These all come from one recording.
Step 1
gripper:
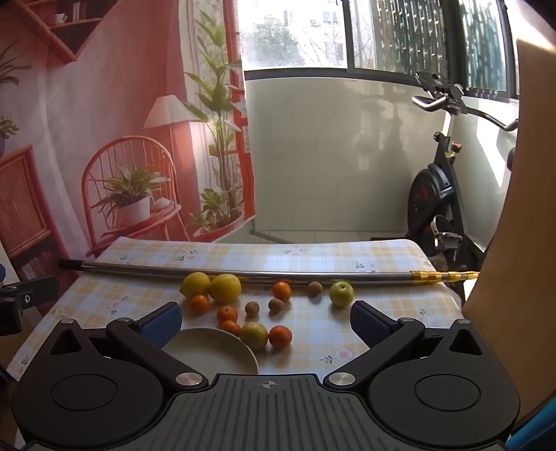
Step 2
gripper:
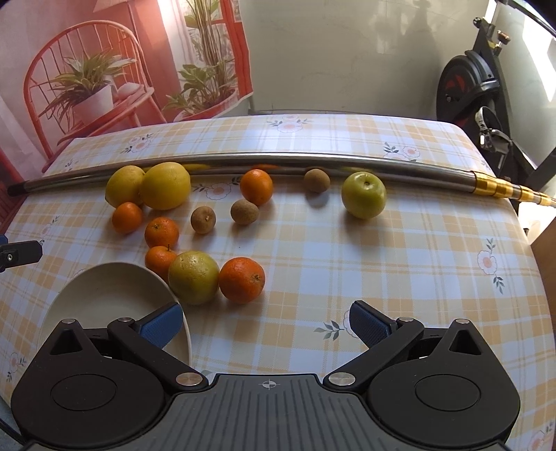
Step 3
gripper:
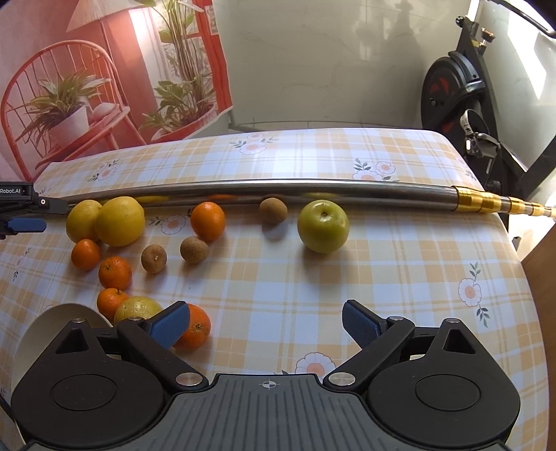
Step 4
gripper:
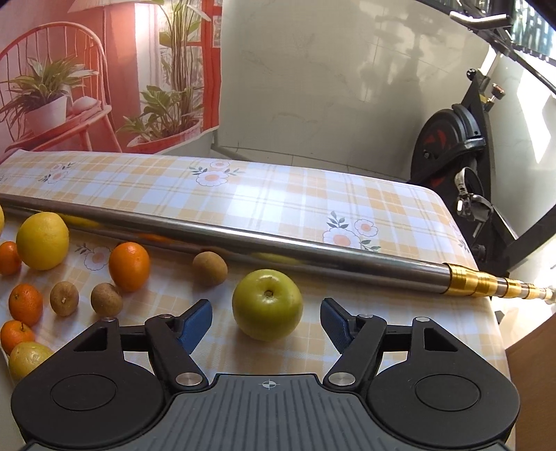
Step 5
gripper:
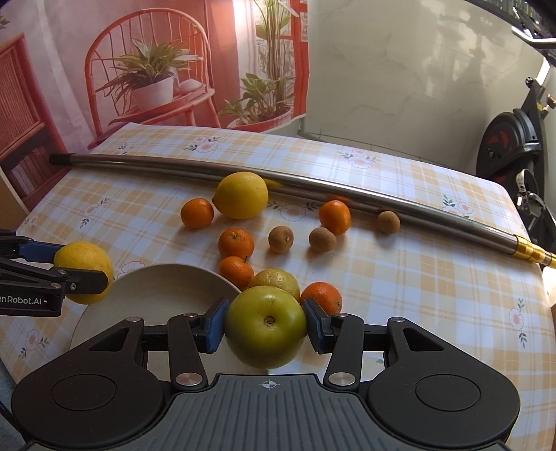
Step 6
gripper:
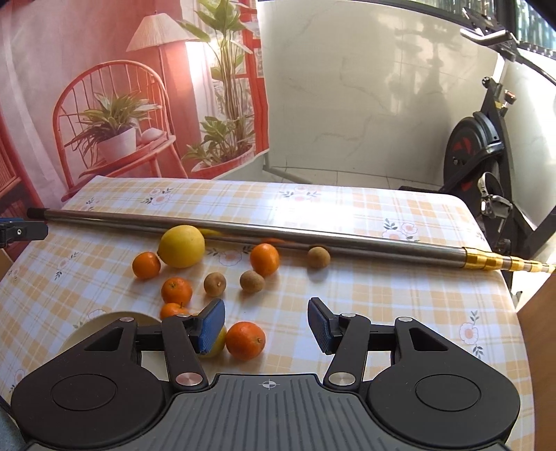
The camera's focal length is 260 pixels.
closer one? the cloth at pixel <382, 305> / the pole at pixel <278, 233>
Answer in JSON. {"value": "cloth"}
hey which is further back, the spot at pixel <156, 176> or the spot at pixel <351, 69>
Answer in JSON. {"value": "spot at pixel <351, 69>"}
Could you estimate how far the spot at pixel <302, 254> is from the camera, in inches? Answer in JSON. {"value_in": 13.6}
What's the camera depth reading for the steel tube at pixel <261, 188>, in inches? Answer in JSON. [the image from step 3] {"value_in": 10.6}
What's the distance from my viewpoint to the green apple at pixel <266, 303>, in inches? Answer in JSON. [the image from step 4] {"value_in": 6.1}
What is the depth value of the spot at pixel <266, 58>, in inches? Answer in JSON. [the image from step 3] {"value_in": 40.5}
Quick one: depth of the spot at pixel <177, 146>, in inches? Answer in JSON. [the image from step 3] {"value_in": 16.0}
